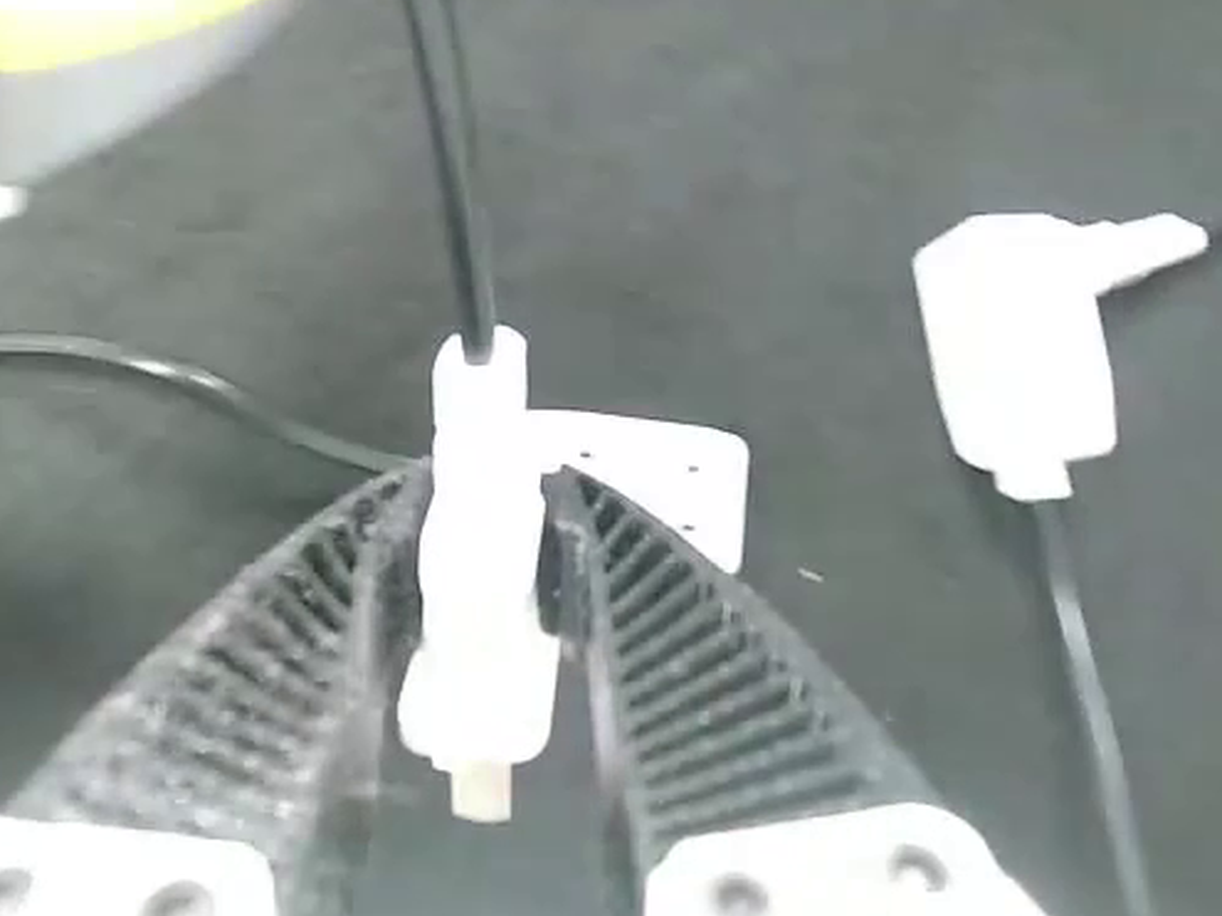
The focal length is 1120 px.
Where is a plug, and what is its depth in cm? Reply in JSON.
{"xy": [1010, 285], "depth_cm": 22.8}
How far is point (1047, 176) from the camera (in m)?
0.265
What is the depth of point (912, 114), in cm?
26.9
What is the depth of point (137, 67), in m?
0.136
